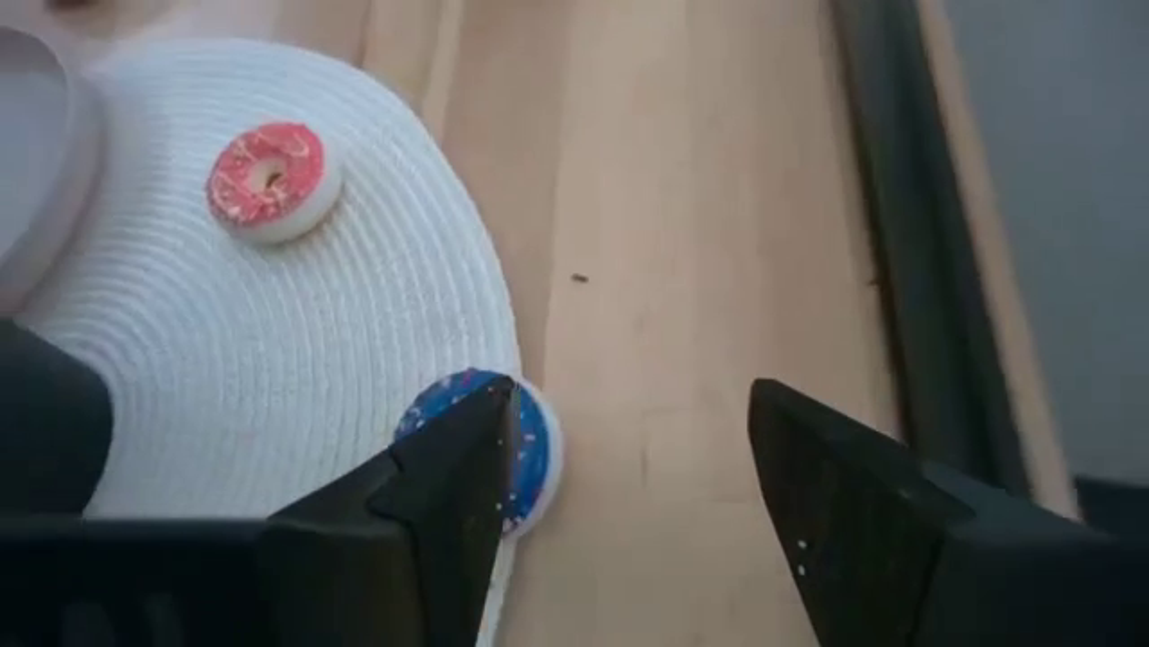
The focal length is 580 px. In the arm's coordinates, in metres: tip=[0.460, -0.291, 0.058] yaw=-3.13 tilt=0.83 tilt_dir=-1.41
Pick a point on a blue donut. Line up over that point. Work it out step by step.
Blue donut: pixel (532, 457)
Where the gripper would land: (644, 484)
Error right in the image: about -0.028 m
Error up in the image: about 0.003 m
Image right, in the arm's axes = (cos(yaw), sin(yaw)) = (cos(-3.13), sin(-3.13)) = (-1.000, -0.012)
Image up, in the arm's axes = (-sin(yaw), cos(yaw)) = (0.012, -1.000)
Move = error right * image right + error up * image up = -0.028 * (-1.000, -0.012) + 0.003 * (0.012, -1.000) = (0.028, -0.003) m
Goal = tip + move = (0.460, -0.291) + (0.028, -0.003) = (0.488, -0.294) m
Length of the move = sqrt(0.028^2 + (-0.003)^2) = 0.028 m
Already lined up (within 0.02 m)? 0.028 >= 0.02, so no
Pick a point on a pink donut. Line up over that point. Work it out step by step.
Pink donut: pixel (271, 177)
Where the gripper would land: (644, 484)
Error right in the image: about -0.125 m
Error up in the image: about 0.104 m
Image right, in the arm's axes = (cos(yaw), sin(yaw)) = (cos(-3.13), sin(-3.13)) = (-1.000, -0.012)
Image up, in the arm's axes = (-sin(yaw), cos(yaw)) = (0.012, -1.000)
Move = error right * image right + error up * image up = -0.125 * (-1.000, -0.012) + 0.104 * (0.012, -1.000) = (0.126, -0.102) m
Goal = tip + move = (0.460, -0.291) + (0.126, -0.102) = (0.586, -0.393) m
Length of the move = sqrt(0.126^2 + (-0.102)^2) = 0.162 m
Already lined up (within 0.02 m)? 0.162 >= 0.02, so no
